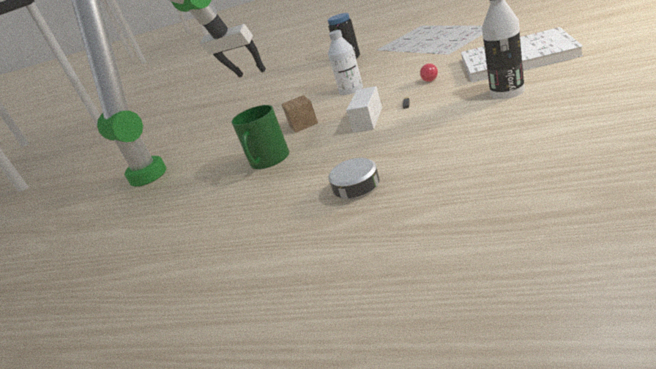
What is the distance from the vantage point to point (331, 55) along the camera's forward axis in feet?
3.851

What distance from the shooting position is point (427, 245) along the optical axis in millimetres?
637

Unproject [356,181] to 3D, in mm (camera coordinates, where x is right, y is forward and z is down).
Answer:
(46, 770, -4)

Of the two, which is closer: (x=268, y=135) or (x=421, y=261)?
(x=421, y=261)

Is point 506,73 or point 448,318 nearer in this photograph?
point 448,318

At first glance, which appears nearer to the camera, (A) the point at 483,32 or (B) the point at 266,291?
(B) the point at 266,291

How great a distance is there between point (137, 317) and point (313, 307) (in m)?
0.280

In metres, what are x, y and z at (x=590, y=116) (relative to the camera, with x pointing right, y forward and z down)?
(0.442, 0.791, -0.115)

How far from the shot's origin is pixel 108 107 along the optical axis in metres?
1.034

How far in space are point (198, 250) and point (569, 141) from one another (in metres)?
0.631

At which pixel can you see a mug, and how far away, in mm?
[261, 137], 954 mm

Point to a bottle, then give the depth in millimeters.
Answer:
(344,64), 1176 millimeters

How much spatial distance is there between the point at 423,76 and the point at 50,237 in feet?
2.978

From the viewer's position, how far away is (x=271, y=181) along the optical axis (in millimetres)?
933

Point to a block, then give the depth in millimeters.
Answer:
(299, 113), 1088 millimeters

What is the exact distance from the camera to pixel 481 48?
3.774ft

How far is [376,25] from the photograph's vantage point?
174.7 centimetres

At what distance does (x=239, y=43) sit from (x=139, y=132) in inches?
14.17

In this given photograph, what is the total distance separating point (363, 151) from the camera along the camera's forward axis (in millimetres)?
926

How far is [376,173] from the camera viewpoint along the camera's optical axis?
31.21 inches
